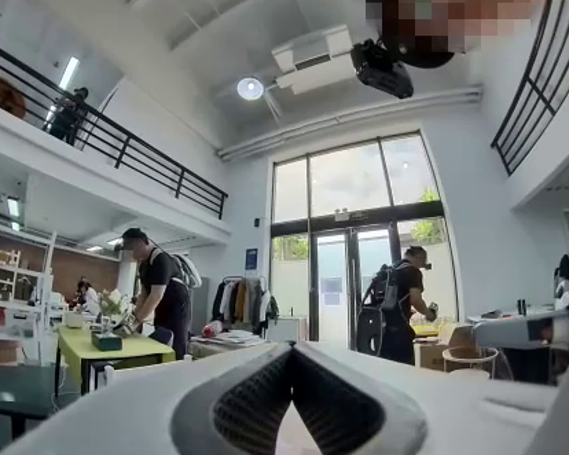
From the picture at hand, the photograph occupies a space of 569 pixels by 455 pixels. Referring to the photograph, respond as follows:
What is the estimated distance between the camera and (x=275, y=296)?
418.0 centimetres

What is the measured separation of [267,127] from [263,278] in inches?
151.05

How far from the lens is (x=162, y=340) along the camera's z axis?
136.0 cm

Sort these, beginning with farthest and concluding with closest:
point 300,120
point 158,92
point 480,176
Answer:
point 300,120, point 158,92, point 480,176

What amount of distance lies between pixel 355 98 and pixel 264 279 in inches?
176.20

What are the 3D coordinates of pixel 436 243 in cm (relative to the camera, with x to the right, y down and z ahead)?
(269.0, 25.9, 315.7)

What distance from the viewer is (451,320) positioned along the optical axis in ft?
8.70

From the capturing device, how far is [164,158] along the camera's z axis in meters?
3.66

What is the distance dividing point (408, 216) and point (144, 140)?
4992 millimetres

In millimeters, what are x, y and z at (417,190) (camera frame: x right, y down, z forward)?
(2536, -749, 3552)

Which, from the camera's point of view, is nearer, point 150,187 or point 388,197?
point 150,187

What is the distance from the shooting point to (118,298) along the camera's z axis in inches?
42.12

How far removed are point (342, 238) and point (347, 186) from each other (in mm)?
1143

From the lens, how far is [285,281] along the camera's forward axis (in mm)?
4215

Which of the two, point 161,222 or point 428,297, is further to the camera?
point 161,222

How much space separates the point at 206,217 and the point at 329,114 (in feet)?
11.04

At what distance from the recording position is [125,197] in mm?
2772

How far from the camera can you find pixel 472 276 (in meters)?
2.53

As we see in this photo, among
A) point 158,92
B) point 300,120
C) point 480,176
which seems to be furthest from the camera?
point 300,120

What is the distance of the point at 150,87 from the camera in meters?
3.45

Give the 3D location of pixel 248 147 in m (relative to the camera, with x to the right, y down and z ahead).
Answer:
(-0.907, -1.988, 4.999)

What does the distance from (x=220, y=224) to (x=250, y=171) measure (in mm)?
1618
